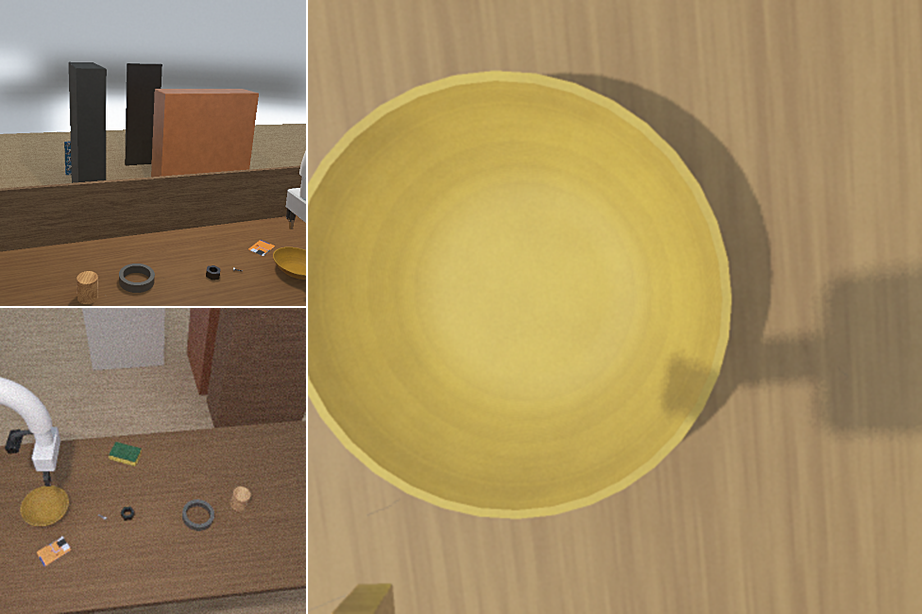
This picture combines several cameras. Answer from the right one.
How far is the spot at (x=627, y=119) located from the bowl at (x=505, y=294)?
8 centimeters

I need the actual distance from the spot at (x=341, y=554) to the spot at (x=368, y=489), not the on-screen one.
3 centimeters

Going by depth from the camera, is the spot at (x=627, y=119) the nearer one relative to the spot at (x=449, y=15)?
yes

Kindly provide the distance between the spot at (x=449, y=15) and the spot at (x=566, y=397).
15 centimeters

